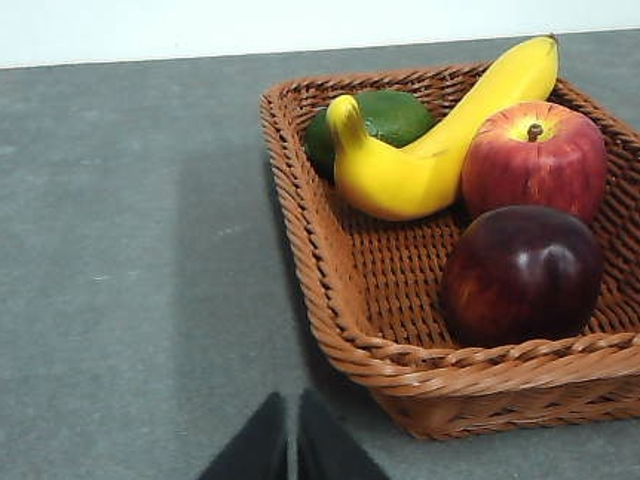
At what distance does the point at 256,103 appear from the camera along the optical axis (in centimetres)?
58.8

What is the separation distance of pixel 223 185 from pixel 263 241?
3.14 inches

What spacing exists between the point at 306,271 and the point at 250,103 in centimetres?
35.2

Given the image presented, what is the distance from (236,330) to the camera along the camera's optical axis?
327 millimetres

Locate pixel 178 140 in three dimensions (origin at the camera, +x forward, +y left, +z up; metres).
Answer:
(0.522, 0.110, 0.078)

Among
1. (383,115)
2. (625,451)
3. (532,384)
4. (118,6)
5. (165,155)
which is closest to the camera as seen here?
(532,384)

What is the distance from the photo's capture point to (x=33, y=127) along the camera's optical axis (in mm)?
547

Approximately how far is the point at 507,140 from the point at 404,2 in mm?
404

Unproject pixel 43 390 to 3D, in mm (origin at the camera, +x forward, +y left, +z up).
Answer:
(293, 122, -66)

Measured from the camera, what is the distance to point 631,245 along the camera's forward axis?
13.43 inches

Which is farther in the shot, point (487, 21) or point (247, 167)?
point (487, 21)

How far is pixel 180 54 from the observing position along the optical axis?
27.14 inches

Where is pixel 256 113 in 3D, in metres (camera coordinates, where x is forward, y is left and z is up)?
(0.567, 0.054, 0.106)

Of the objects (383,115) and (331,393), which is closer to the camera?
(331,393)

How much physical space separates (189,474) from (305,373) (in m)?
0.070

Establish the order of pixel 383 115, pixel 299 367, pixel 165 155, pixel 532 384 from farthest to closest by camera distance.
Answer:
pixel 165 155
pixel 383 115
pixel 299 367
pixel 532 384

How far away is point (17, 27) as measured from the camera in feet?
2.130

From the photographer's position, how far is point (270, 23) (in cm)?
68.7

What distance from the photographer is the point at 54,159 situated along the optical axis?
0.492 m

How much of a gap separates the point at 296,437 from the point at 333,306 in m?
0.061

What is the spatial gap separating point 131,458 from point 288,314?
0.107 meters

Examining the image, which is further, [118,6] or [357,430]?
[118,6]

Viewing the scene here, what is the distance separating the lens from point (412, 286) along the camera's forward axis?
0.348 m
